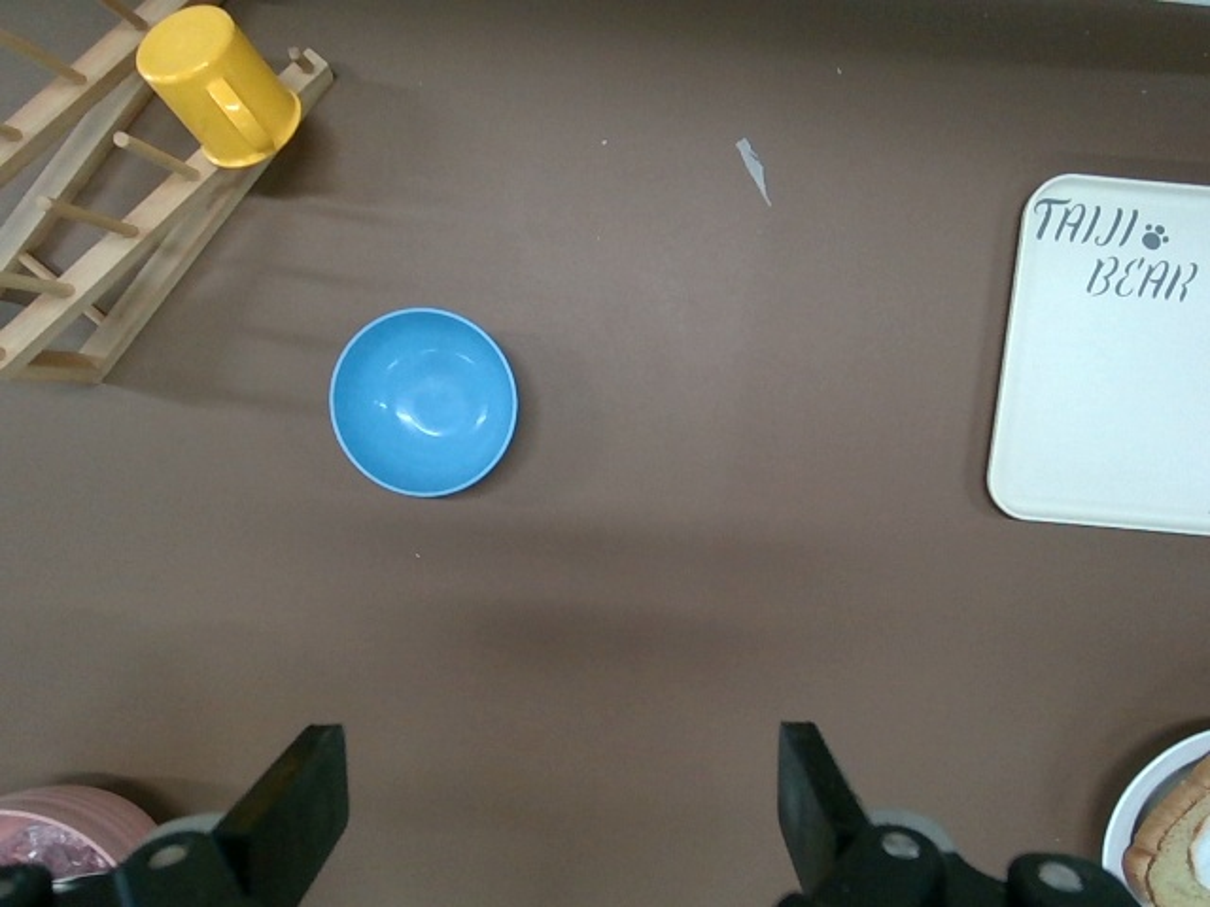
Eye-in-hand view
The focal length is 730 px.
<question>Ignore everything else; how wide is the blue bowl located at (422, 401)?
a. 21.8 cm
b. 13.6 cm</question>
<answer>b</answer>
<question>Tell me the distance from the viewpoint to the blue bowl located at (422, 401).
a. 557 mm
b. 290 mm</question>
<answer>a</answer>
